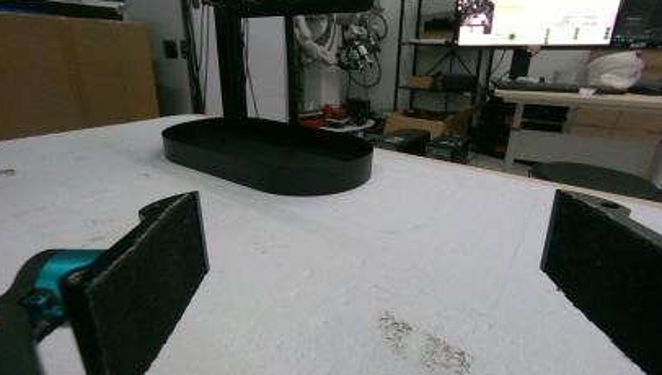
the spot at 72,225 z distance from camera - 11.2 inches.
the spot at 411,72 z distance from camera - 128.0 inches.
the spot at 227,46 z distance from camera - 48.7 inches.
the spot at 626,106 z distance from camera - 44.4 inches.
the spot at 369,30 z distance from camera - 123.2 inches.
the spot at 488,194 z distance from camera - 14.0 inches.
